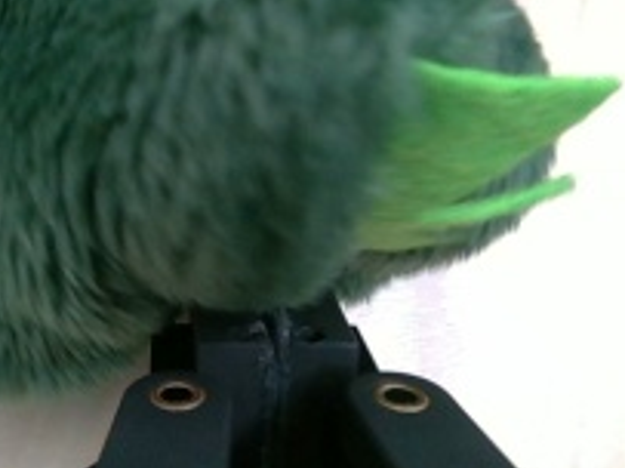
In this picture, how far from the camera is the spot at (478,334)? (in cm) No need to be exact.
15

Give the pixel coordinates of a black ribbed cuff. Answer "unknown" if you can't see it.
unknown

